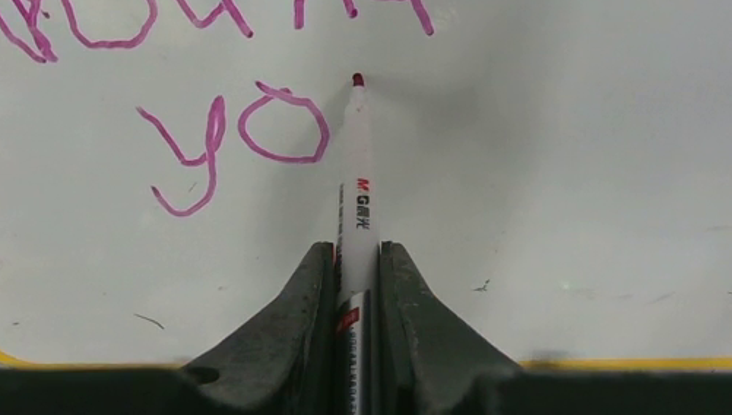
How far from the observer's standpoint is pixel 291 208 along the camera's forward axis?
21.5 cm

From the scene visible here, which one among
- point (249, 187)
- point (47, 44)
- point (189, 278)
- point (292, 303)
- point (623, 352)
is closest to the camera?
point (292, 303)

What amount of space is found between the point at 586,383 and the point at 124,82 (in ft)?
0.60

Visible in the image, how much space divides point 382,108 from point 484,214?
0.05 metres

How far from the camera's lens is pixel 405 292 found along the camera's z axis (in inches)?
4.36

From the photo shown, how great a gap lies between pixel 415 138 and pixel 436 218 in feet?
0.11

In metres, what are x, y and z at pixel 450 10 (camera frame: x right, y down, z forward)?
(0.023, -0.054, 0.172)

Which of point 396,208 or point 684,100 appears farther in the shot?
point 396,208

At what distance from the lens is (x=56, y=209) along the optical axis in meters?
0.22

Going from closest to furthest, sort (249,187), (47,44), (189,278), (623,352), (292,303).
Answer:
(292,303) → (47,44) → (249,187) → (189,278) → (623,352)

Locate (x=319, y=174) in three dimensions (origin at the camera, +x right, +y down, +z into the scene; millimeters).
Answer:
(-15, -11, 207)

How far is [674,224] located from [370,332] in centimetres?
14.6

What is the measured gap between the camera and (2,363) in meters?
0.27

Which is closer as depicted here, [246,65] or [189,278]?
[246,65]

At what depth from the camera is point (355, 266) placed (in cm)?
12.8

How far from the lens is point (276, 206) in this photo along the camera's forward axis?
215 mm

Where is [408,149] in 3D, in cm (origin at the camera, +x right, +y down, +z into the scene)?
(1.3, -1.8, 20.0)

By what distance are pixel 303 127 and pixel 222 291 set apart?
3.14 inches

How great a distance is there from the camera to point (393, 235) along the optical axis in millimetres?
222

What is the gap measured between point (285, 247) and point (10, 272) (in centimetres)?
10.7

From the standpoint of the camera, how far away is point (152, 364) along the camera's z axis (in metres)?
0.27

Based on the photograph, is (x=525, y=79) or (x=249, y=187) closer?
(x=525, y=79)

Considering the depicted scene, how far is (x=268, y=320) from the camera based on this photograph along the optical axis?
0.10 metres
